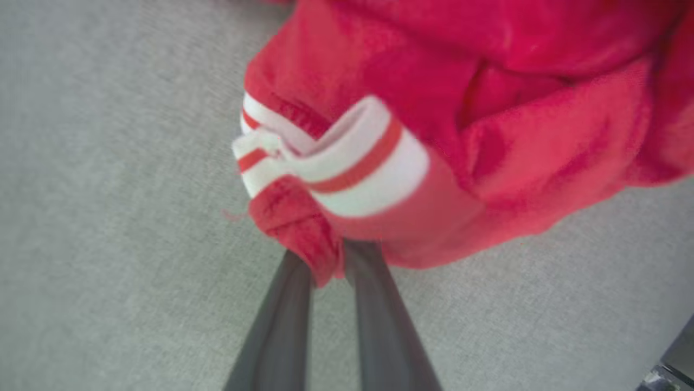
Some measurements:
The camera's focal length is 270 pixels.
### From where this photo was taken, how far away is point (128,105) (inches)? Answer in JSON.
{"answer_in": 4.9}

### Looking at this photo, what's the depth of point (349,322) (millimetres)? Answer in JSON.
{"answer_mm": 125}

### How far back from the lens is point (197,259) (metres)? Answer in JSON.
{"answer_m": 0.125}

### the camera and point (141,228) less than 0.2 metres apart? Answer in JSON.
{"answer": true}

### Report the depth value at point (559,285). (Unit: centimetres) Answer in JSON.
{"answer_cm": 12.9}

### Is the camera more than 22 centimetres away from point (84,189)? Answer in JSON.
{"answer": false}

